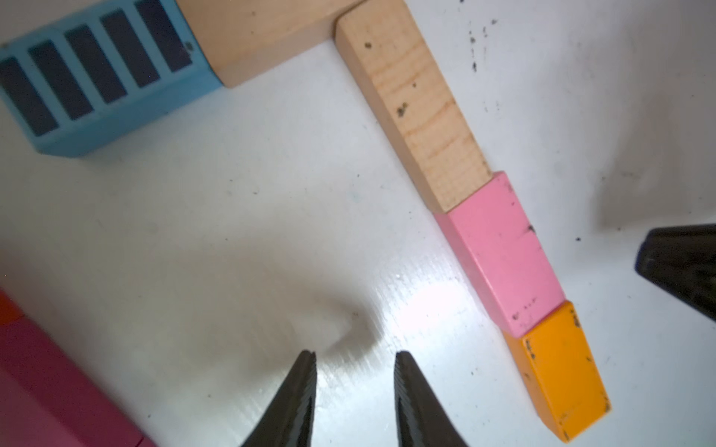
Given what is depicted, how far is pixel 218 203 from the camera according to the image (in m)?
0.09

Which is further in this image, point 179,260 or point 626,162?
point 626,162

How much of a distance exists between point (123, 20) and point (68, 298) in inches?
3.43

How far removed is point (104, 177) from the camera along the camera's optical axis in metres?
0.09

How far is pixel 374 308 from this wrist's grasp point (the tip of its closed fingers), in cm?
2.0

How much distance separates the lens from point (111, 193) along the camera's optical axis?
0.279ft

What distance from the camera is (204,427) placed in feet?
0.32

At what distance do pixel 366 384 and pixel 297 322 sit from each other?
40mm

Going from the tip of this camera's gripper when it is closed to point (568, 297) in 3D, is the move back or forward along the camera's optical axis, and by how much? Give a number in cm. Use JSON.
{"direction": "forward", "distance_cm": 2.2}

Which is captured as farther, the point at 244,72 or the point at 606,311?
the point at 606,311

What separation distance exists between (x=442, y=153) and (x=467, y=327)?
0.07m

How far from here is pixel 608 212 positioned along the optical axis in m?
0.11

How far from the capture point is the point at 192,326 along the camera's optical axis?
0.09 metres

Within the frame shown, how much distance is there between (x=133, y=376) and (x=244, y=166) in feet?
0.27

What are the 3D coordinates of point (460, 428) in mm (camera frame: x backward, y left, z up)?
(-116, -48, -89)

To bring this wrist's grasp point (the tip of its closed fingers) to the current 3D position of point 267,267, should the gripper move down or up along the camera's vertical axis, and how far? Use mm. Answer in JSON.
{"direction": "up", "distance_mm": 34}

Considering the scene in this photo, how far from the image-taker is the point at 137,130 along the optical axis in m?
0.09

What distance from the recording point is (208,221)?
0.09m

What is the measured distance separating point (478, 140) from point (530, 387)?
0.11 m

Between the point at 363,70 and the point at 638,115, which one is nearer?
the point at 363,70

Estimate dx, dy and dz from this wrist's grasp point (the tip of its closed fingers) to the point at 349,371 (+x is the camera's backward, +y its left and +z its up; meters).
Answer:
(-0.009, 0.003, -0.008)

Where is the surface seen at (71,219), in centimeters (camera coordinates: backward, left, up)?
(-8.4, 9.7, 0.1)

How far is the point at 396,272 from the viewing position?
10.4 centimetres

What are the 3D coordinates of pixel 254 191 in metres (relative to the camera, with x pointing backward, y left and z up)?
(-0.092, 0.038, 0.011)

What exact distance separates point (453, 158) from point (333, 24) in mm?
63
